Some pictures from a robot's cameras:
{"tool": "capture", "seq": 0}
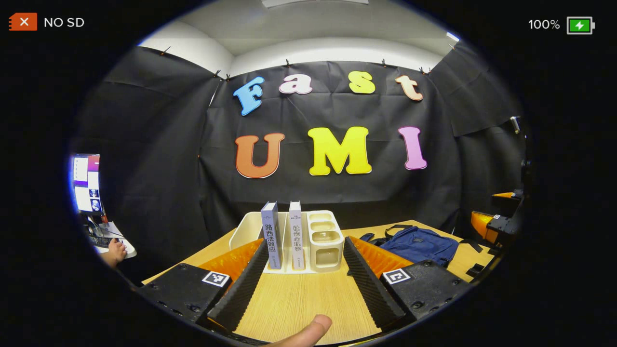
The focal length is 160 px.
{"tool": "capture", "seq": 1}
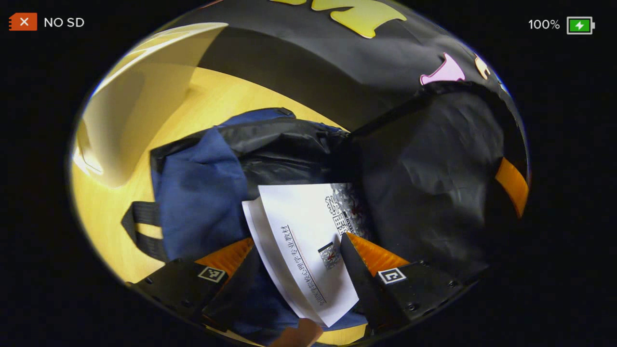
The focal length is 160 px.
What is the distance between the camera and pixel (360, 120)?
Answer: about 18.6 inches
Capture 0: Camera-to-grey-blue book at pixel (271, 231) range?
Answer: about 14.5 inches
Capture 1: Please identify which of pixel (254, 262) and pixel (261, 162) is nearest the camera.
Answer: pixel (254, 262)
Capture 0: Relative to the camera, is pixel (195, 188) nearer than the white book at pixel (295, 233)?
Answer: no
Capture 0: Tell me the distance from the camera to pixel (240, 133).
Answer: about 32.5 inches
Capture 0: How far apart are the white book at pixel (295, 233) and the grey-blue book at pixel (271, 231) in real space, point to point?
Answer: about 2.6 inches
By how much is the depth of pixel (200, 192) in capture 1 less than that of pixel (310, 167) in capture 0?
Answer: 26.0 inches
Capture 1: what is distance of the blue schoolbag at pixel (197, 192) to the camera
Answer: about 4.3 inches
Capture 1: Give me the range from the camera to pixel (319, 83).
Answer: about 13.7 inches
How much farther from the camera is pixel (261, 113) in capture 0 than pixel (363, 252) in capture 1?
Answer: 28.4 inches
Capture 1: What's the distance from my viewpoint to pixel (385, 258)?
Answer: about 3.4 inches
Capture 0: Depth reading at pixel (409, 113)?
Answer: about 27.3 inches
